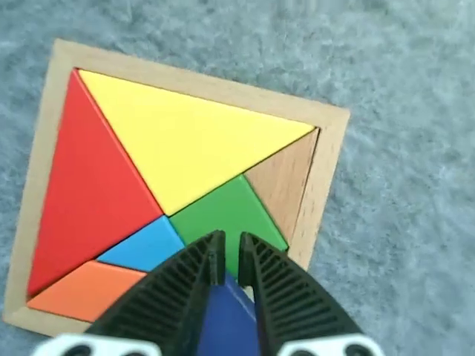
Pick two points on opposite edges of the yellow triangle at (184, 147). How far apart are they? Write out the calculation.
True span ≈ 4.8 cm
Edges: (168, 214), (196, 98)
Span in pixels = sqrt((196 - 168)^2 + (214 - 98)^2) = 119 px
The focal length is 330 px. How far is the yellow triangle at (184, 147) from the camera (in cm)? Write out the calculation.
Depth = focal length * true span / span in pixels = 330 * 4.8 / 119 = 13.3 cm
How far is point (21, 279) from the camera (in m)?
0.141
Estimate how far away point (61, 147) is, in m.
0.136
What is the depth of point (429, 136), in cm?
13.9
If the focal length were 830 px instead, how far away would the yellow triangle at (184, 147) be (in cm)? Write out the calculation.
Depth = focal length * true span / span in pixels = 830 * 4.8 / 119 = 33.5 cm
